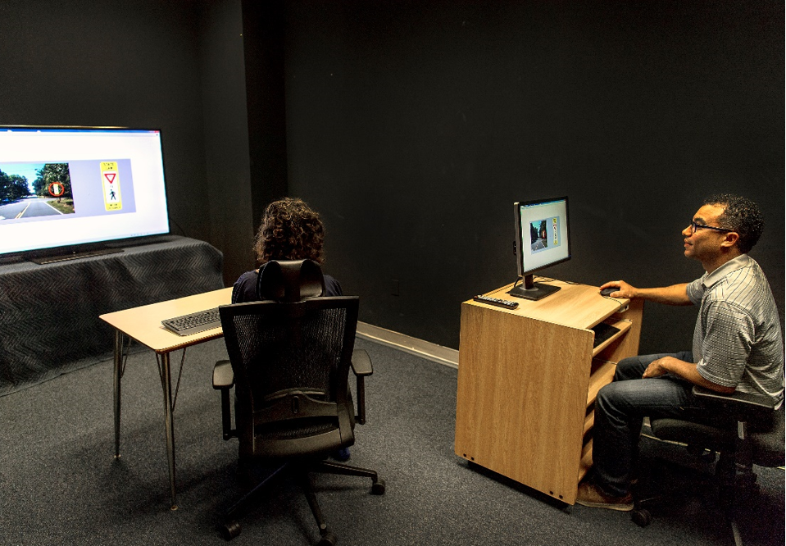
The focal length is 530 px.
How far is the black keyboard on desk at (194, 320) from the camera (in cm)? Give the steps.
Opposite edges: (164, 327), (219, 314)
Actual size ~ 22.1 cm
Apparent size = sqrt((219 - 164)**2 + (327 - 314)**2) = 57 px
Depth = focal length * actual size / apparent size = 530 * 22.1 / 57 = 205.5 cm
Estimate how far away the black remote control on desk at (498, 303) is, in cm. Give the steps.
Opposite edges: (473, 297), (517, 306)
Actual size ~ 19.0 cm
Apparent size = sqrt((517 - 473)**2 + (306 - 297)**2) = 45 px
Depth = focal length * actual size / apparent size = 530 * 19.0 / 45 = 223.8 cm
